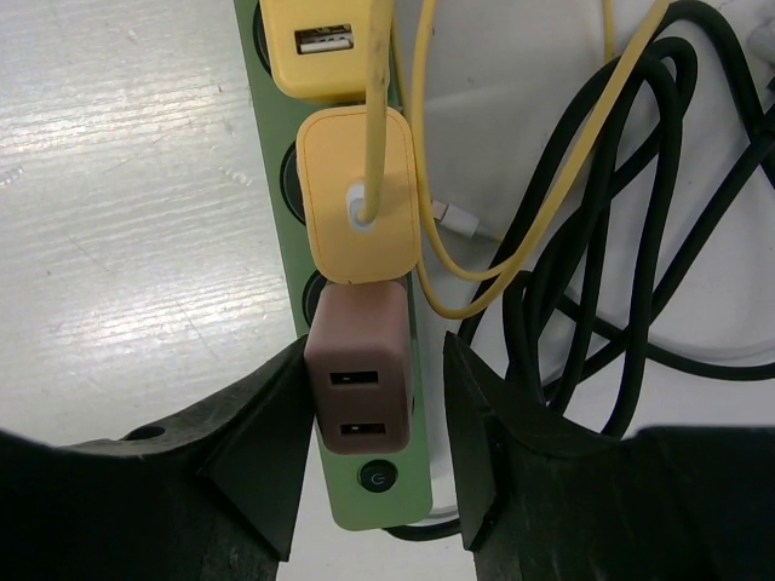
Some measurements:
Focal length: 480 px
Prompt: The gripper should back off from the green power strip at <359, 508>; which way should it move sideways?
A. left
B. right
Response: B

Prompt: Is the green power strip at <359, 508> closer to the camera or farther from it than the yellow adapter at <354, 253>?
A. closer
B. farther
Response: B

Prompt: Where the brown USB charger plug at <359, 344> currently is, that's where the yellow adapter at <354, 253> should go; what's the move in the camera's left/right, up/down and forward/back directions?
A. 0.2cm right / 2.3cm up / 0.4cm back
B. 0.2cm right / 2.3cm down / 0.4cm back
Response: B

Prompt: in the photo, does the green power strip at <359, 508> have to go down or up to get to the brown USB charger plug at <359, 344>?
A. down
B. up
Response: B

